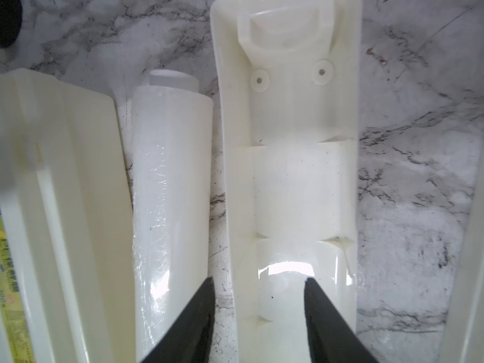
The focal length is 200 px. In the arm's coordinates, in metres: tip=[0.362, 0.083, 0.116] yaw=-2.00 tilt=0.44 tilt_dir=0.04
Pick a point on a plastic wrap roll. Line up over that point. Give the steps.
Plastic wrap roll: pixel (172, 111)
Spot straight below the gripper: (285, 224)
Offset right in the image ~ -0.079 m
Offset up in the image ~ 0.091 m
Image right, in the arm's axes = (cos(yaw), sin(yaw)) = (cos(-2.00), sin(-2.00)) = (-0.416, -0.909)
Image up, in the arm's axes = (-sin(yaw), cos(yaw)) = (0.909, -0.416)
Move = offset right * image right + offset up * image up = -0.079 * (-0.416, -0.909) + 0.091 * (0.909, -0.416) = (0.116, 0.034) m
Target = tip + move = (0.362, 0.083) + (0.116, 0.034) = (0.478, 0.117) m
Distance to move = sqrt(0.116**2 + 0.034**2) = 0.121 m
Lined up to begin with (within 0.02 m)? 0.121 >= 0.02, so no
